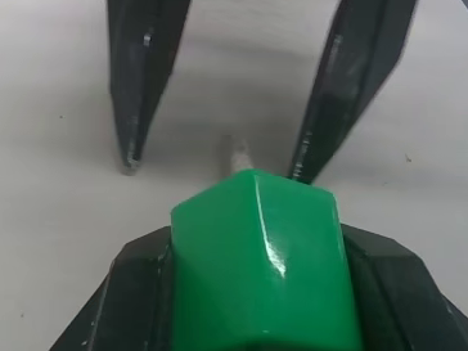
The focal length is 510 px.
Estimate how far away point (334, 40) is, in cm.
10.9
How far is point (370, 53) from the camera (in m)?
0.10
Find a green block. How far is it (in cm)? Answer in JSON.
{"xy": [265, 302], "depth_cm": 6.9}
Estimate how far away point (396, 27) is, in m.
0.11
